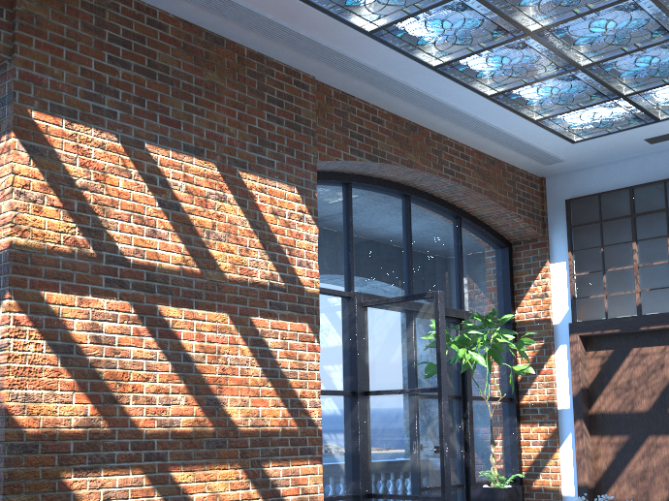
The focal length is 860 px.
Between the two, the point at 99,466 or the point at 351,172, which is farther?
the point at 351,172

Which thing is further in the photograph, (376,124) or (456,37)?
(376,124)

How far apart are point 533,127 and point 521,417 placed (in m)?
3.05

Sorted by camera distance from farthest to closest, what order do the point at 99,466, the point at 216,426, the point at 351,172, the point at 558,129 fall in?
the point at 558,129 > the point at 351,172 > the point at 216,426 > the point at 99,466

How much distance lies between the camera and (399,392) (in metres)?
6.83

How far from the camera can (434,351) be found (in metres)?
6.71

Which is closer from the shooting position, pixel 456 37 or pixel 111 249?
pixel 111 249

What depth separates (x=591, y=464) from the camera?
8.49m

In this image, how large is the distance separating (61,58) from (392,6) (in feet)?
6.78

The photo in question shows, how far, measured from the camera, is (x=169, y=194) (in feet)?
17.2

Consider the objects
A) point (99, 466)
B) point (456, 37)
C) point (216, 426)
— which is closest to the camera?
point (99, 466)

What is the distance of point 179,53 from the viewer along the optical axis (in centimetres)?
551

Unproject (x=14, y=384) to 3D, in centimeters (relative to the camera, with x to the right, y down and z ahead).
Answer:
(-163, 68, 425)

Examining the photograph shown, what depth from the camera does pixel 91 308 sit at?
4.68m

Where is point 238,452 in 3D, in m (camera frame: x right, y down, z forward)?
(-0.60, 1.28, 5.35)

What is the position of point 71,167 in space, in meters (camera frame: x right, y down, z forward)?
(-1.46, -0.46, 4.74)

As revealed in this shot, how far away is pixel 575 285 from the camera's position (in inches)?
347

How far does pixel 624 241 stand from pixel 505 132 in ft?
5.83

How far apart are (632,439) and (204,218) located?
5070 mm

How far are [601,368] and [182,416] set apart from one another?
5023 millimetres

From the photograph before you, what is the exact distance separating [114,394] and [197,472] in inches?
29.9

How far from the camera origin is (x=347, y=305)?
718 centimetres

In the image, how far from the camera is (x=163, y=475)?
4.87 meters
